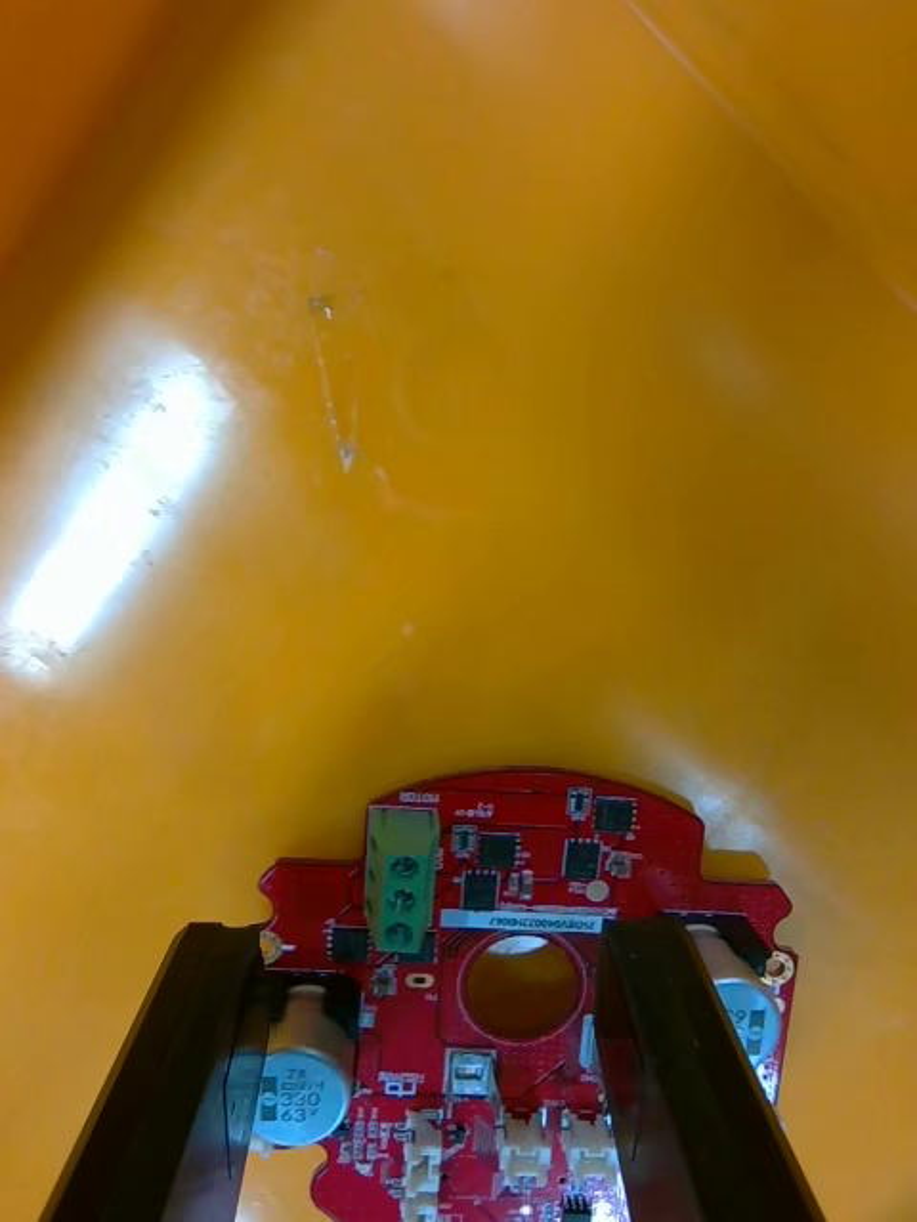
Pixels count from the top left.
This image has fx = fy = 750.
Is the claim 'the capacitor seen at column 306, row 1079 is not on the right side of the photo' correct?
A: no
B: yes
B
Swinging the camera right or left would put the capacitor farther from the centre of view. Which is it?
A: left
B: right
B
